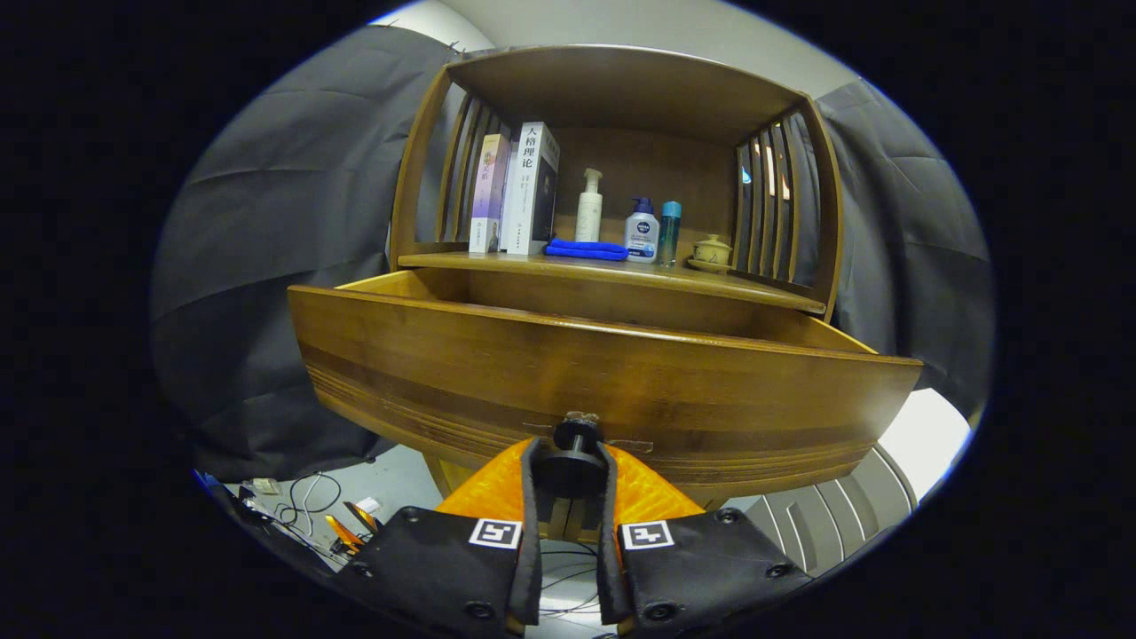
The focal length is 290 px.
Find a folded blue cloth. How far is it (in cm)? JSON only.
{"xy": [586, 250], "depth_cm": 44.3}
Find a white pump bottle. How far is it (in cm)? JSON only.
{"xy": [589, 209], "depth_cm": 47.6}
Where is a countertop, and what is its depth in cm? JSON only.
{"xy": [754, 288], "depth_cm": 29.1}
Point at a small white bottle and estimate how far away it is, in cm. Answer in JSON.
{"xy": [641, 232], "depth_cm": 46.9}
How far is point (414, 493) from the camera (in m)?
0.657
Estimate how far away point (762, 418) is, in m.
0.139
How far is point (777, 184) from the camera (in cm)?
32.6
